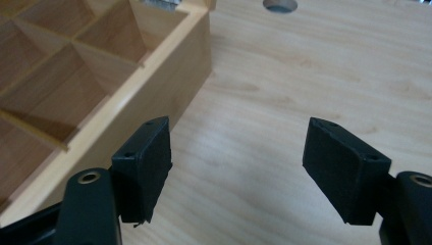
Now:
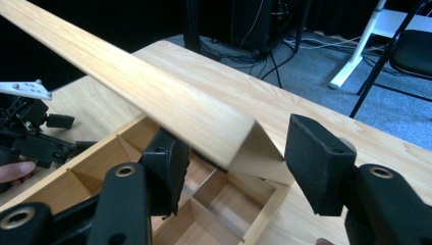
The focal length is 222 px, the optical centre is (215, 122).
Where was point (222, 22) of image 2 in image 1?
out of view
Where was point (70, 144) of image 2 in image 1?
out of view
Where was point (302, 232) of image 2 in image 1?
[239, 84]
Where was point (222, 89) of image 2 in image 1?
out of view
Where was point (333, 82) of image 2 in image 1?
out of view
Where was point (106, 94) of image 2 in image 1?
out of view
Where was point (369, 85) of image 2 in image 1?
out of view
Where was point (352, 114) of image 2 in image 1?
hidden
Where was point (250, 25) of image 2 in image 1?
out of view
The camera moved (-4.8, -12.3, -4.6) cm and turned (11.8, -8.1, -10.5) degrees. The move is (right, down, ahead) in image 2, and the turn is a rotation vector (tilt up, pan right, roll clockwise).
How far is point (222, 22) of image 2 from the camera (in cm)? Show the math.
Match in image 1: out of view, so can't triangulate
Estimated depth ≈ 146.3 cm
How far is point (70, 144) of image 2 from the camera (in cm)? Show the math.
Match in image 1: out of view, so can't triangulate
Estimated depth ≈ 31.9 cm
